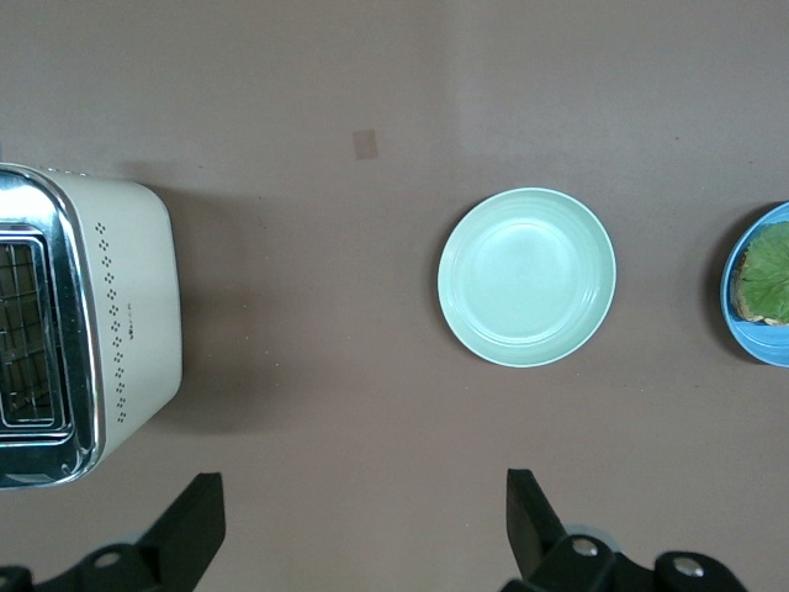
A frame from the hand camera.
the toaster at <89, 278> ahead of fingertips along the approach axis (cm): 19.6
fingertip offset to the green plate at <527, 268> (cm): 15.5 to the right, then 6.6 up, then 38.2 forward
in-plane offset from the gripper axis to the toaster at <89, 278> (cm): 22.2 to the left, then 6.3 up
